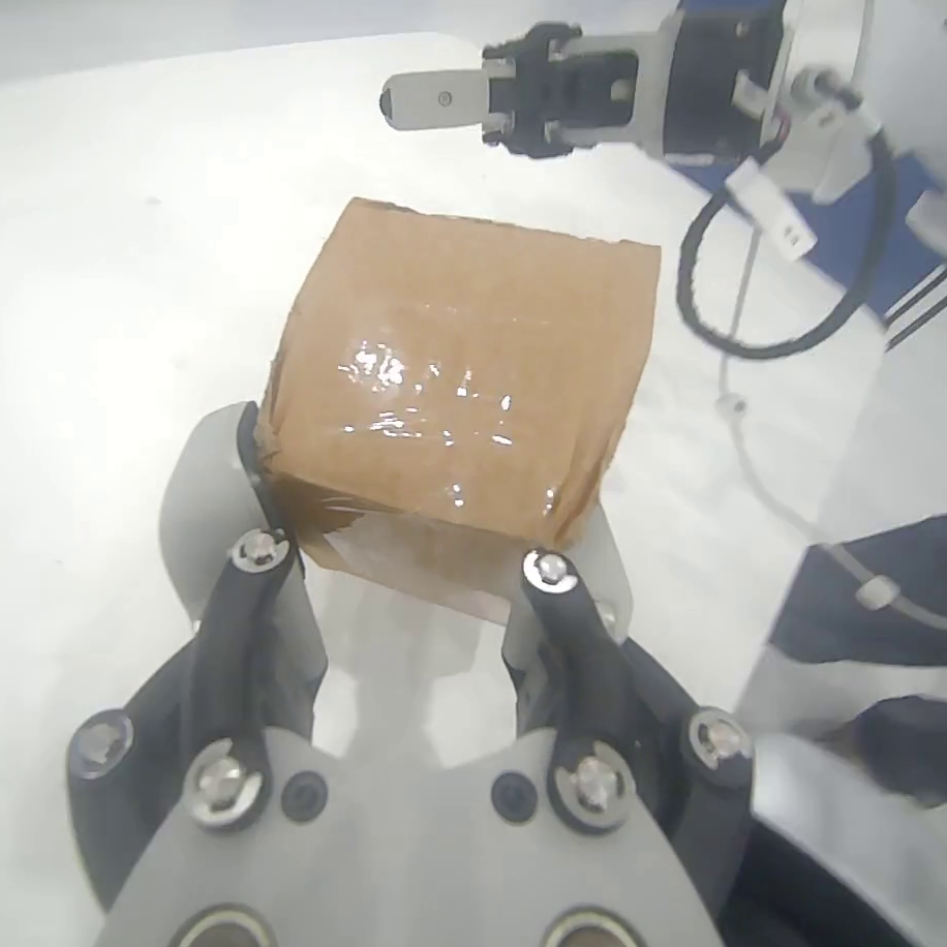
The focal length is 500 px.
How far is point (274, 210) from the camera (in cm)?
32.3
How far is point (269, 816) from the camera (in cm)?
5.7
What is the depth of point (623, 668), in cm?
7.7
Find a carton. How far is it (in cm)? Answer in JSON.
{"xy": [463, 365], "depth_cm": 10.5}
